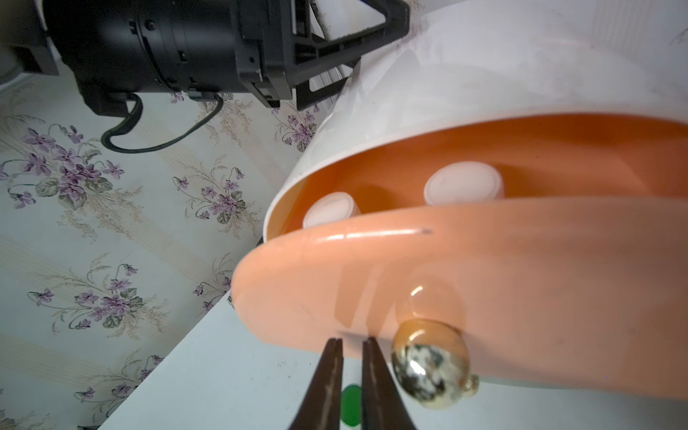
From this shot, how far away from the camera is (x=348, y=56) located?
0.486ft

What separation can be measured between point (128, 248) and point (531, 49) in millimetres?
541

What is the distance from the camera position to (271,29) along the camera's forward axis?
0.448ft

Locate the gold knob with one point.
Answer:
(429, 366)

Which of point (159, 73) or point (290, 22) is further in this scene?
point (159, 73)

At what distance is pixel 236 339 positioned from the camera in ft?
1.260

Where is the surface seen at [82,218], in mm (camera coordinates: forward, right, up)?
(355, -390, -7)

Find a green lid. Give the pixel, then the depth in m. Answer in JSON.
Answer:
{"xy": [352, 405], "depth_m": 0.230}

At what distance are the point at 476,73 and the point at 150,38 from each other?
0.186 meters

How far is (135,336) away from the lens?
17.00 inches

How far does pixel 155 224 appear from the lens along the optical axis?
0.413 m

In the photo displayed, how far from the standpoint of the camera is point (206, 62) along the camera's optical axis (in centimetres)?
15.9

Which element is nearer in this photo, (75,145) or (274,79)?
(274,79)

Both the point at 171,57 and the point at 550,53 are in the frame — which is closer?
the point at 550,53

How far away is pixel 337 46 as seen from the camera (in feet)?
0.478

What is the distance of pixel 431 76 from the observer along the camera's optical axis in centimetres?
10.7

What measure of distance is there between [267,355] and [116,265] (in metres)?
0.288

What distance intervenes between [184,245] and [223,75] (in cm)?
38.4

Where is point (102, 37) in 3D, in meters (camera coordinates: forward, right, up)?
(0.144, -0.146, 0.098)
